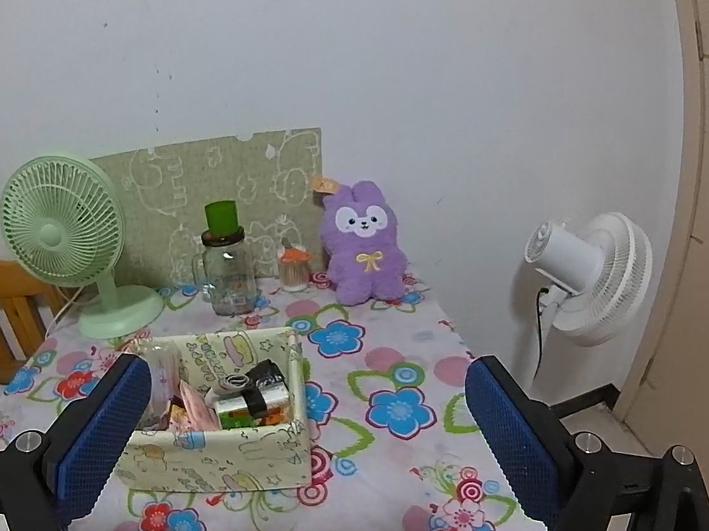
**Looking at the picture, what's the actual width of the purple plush rabbit (cm)?**
About 12.0 centimetres.

**I'd like to know which is nearer the camera: the white floor fan or the cream cartoon-print box.**
The cream cartoon-print box.

